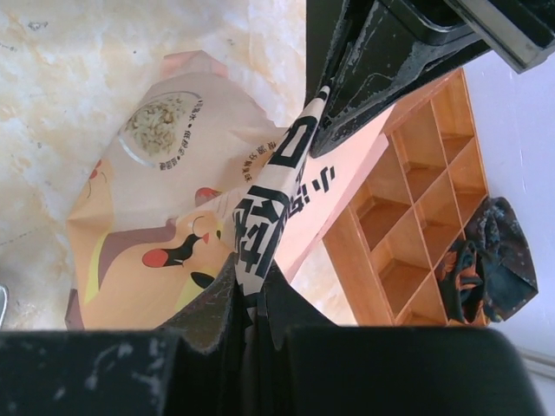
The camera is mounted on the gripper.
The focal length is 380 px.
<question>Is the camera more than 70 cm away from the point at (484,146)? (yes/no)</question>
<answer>No</answer>
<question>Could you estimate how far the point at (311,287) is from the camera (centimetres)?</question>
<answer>36.4</answer>
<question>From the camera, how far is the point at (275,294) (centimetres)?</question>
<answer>9.9</answer>
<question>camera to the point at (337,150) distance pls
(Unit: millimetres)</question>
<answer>181</answer>
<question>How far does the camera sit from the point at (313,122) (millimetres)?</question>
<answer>130</answer>
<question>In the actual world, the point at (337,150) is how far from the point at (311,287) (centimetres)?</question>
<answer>21.1</answer>
